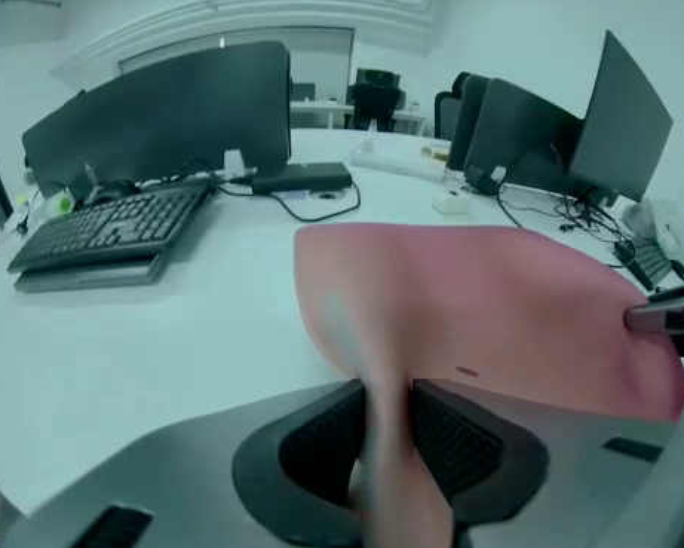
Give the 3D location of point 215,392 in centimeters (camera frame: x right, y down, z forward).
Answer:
(-9.6, 8.7, 15.0)

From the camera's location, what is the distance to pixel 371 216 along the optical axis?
13.24 inches

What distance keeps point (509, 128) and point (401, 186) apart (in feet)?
0.994

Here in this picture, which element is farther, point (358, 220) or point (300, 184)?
point (300, 184)

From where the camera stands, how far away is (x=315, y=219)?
31.8 centimetres

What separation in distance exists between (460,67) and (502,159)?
2.335m

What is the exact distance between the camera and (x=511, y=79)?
42.25 inches

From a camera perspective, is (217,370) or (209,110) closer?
(217,370)

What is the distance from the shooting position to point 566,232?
0.337 m

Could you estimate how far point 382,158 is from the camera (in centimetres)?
49.5

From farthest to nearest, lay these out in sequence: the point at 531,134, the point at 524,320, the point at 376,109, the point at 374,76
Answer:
the point at 376,109 > the point at 374,76 > the point at 531,134 > the point at 524,320

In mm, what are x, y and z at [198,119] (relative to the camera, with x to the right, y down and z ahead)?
(-287, -288, 354)

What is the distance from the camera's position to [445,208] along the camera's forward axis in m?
0.341

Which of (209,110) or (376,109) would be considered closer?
(209,110)

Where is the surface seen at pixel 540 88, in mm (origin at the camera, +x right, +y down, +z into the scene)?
(1264, -1275, 854)

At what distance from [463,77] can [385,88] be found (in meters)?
1.170

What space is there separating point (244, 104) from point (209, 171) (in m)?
0.152

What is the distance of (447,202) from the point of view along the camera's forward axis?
1.105 feet

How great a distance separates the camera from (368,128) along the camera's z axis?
2.202 meters

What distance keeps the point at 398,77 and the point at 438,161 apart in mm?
2913

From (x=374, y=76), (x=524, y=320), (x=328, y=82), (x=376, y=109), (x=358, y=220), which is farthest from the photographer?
(x=328, y=82)

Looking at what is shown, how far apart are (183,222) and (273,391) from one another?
0.726 feet

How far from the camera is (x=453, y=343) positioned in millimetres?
138
